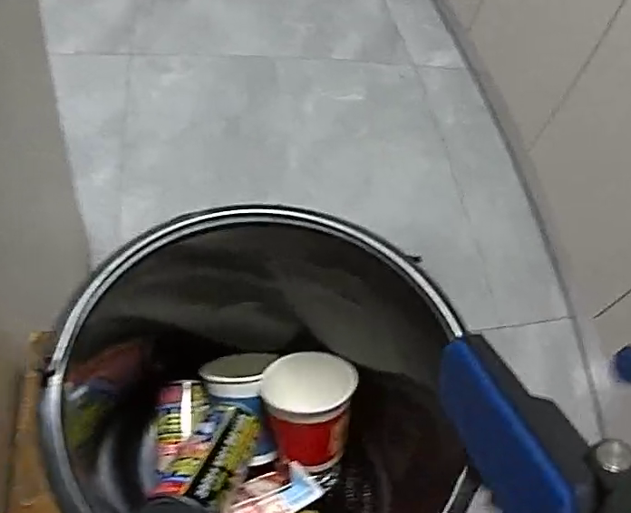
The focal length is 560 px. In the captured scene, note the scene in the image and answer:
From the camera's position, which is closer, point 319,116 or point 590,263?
point 590,263

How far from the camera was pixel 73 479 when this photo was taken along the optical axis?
0.807 ft

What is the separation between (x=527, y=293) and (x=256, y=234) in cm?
101.0

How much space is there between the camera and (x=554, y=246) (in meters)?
1.228

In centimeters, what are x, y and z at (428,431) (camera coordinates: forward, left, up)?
(34.2, -7.6, -11.3)

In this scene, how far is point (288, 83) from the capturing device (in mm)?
1340

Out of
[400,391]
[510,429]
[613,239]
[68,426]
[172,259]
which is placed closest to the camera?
[510,429]

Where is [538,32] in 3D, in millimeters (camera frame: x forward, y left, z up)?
(1161, -551, 498)

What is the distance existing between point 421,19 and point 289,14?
17.04 inches

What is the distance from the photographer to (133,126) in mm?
1175

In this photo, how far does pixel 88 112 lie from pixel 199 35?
1.285 ft

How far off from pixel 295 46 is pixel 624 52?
0.860m

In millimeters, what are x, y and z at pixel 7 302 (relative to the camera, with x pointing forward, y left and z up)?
(467, 287, -51)

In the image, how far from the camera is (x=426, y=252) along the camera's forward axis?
3.902ft

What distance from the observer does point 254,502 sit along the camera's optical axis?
395 millimetres

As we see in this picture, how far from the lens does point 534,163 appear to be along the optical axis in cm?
127.2

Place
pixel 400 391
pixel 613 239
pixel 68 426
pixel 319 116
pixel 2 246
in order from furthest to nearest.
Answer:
pixel 319 116 > pixel 613 239 > pixel 2 246 > pixel 400 391 > pixel 68 426

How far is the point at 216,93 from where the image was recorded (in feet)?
4.176

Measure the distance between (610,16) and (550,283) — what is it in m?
0.603

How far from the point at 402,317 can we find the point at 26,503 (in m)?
0.373

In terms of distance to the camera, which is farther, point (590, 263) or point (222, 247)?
point (590, 263)

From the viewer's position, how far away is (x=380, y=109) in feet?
4.483

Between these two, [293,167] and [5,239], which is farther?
[293,167]
